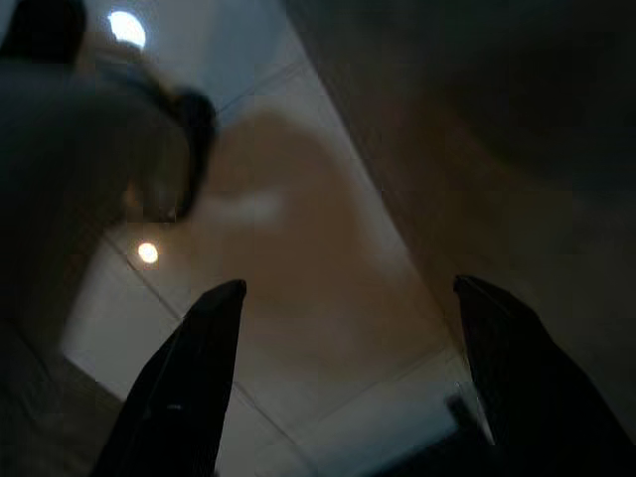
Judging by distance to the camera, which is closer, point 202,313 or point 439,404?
point 202,313

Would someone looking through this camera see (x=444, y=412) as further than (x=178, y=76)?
Yes

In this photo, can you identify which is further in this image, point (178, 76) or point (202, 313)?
point (178, 76)

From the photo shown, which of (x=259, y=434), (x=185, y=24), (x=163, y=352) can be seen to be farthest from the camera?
(x=259, y=434)

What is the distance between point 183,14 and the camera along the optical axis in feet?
1.671

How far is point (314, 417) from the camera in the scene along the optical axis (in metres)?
0.796

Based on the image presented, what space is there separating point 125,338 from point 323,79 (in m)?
0.527

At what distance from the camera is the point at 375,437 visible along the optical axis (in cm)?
84.0

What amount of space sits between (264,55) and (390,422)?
29.01 inches

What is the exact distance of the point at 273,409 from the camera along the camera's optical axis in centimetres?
76.9

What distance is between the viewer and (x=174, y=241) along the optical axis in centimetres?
61.6

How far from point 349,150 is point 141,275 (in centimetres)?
38.0

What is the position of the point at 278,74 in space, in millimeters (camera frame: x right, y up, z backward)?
(-56, 215, -547)

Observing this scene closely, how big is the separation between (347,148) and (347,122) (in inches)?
2.41

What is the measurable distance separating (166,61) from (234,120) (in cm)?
11.3

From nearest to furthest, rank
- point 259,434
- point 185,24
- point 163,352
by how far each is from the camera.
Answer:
point 163,352 → point 185,24 → point 259,434

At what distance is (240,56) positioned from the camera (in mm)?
535

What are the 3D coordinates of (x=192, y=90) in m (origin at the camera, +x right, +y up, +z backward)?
(-0.173, 0.190, -0.541)

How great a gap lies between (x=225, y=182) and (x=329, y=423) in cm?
53.7

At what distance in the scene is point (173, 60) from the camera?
0.526 metres

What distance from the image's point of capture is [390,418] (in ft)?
2.719

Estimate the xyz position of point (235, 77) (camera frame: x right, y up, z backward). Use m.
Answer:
(-0.115, 0.209, -0.542)

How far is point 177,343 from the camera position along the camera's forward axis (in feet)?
0.268
